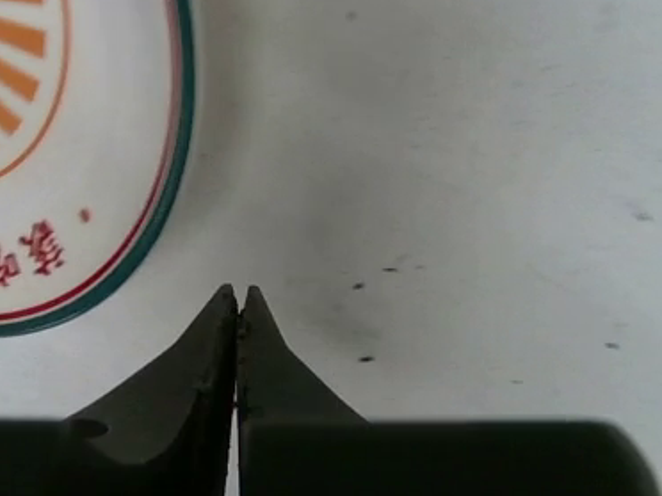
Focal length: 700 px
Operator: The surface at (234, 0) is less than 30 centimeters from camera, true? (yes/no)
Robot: Yes.
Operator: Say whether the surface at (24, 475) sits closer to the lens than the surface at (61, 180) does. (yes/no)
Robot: Yes.
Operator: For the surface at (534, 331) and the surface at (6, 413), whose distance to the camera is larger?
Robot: surface at (6, 413)
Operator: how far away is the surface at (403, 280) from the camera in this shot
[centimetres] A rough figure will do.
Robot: 20
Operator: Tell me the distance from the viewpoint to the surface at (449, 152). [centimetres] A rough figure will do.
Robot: 17
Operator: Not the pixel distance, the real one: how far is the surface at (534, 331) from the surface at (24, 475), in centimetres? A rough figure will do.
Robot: 18
